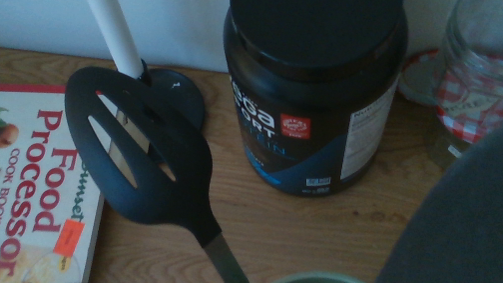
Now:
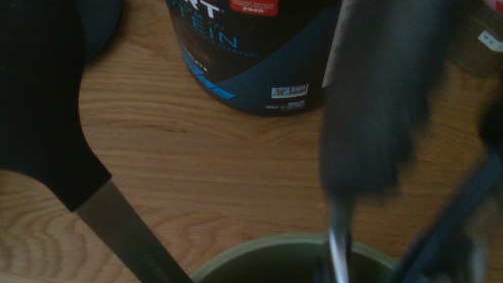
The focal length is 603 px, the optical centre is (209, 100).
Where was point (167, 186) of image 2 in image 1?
[232, 244]
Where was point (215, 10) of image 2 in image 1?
[272, 133]
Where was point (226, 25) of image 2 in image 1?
[278, 141]
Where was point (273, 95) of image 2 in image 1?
[307, 183]
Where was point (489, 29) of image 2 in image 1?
[453, 144]
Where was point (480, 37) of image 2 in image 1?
[449, 149]
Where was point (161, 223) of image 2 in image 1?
hidden
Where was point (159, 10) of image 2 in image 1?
[228, 119]
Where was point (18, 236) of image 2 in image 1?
[129, 275]
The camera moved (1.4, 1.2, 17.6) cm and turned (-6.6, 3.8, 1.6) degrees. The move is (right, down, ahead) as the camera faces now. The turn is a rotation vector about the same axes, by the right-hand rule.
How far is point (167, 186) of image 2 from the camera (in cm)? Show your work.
Match in image 1: (232, 244)
Lens distortion: small
Corrected for the turn = (232, 244) rotated by (6.6, -3.8, -1.6) degrees = (195, 172)
Shift in x = 195 − 167 = 28 px
Pixels from centre = 195 − 209 = -14 px
Depth = (focal length × move right − pixels from centre × move ahead) ÷ shift = (603 × 1.4 − (-14) × 17.6) ÷ 28 = (844.2 − (-246.4)) ÷ 28 = 1090.6 ÷ 28 = 38.9 cm
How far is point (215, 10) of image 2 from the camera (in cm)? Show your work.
Match in image 1: (272, 133)
Lens distortion: small
Corrected for the turn = (272, 133) rotated by (6.6, -3.8, -1.6) degrees = (232, 62)
Shift in y = 62 − 10 = 52 px
Pixels from centre = 62 − 100 = -38 px
Depth = (focal length × move down − pixels from centre × move ahead) ÷ shift = (603 × 1.2 − (-38) × 17.6) ÷ 52 = (723.6 − (-668.8)) ÷ 52 = 1392.4 ÷ 52 = 26.8 cm
